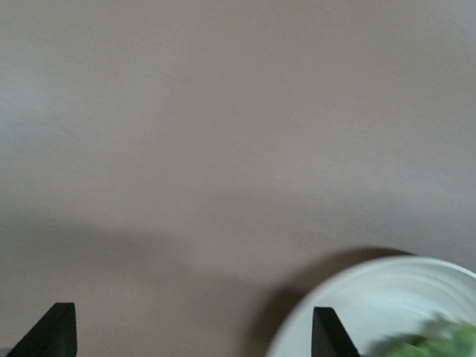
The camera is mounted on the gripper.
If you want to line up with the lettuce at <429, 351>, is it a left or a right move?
Right.
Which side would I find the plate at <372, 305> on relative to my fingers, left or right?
Right.
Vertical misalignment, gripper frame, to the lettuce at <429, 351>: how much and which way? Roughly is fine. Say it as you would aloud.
Seven centimetres down.
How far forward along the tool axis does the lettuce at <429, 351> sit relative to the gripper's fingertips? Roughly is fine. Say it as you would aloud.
Ten centimetres.
